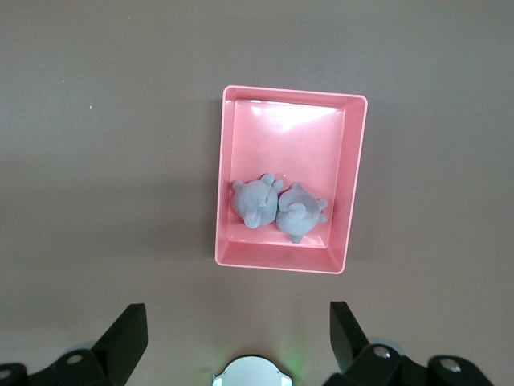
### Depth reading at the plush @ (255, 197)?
That's 58.8 centimeters.

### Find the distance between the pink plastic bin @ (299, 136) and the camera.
Estimated at 62.2 centimeters.

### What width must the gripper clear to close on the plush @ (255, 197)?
Around 9.1 centimeters across.

